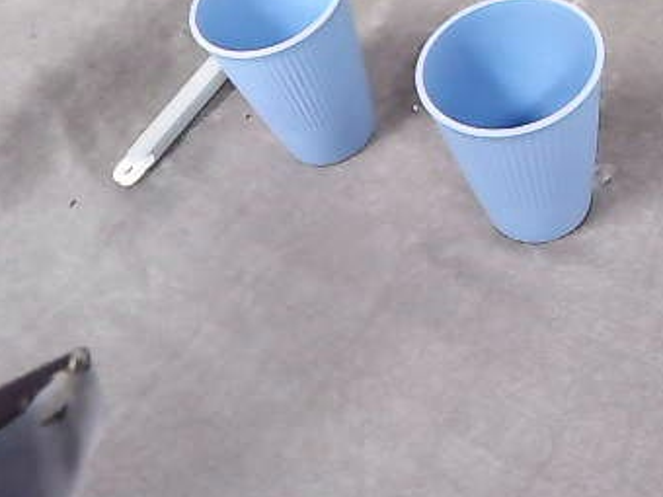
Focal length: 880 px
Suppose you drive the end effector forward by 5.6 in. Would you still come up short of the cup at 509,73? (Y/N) Y.
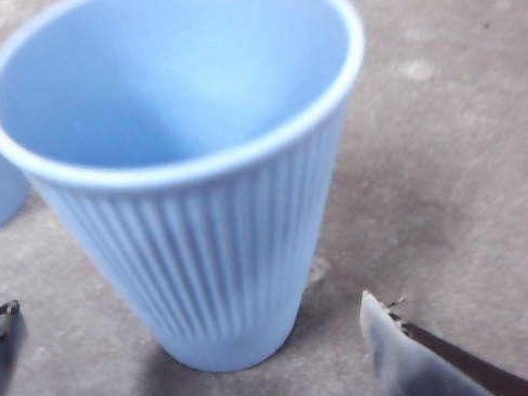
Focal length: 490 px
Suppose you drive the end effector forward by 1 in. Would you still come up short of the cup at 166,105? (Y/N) Y.
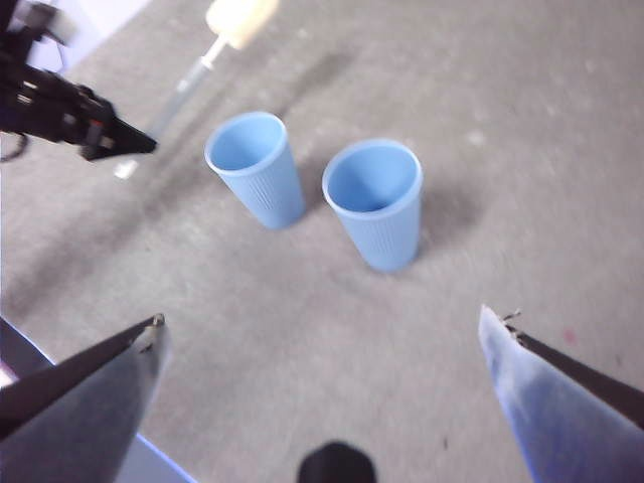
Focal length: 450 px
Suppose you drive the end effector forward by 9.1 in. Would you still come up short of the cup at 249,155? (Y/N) Y.
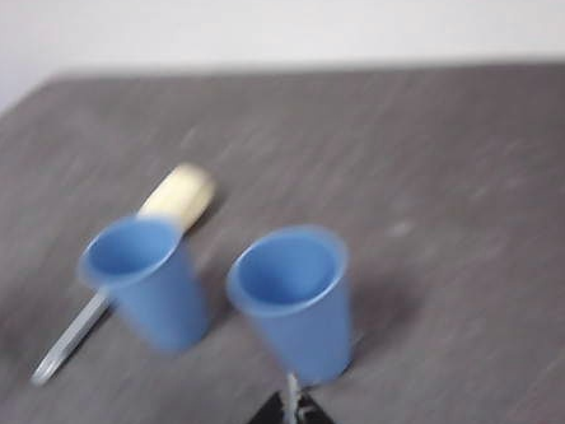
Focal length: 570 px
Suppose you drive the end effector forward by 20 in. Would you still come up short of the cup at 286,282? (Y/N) N.
